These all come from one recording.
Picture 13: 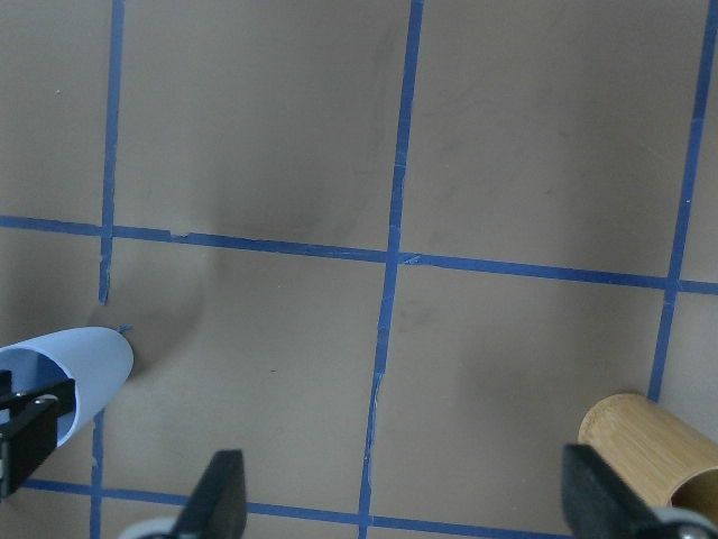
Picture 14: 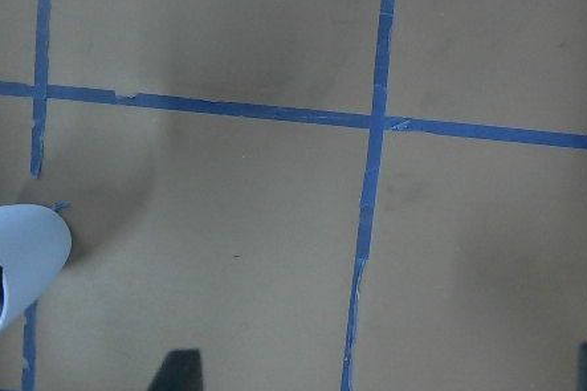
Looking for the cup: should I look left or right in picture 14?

left

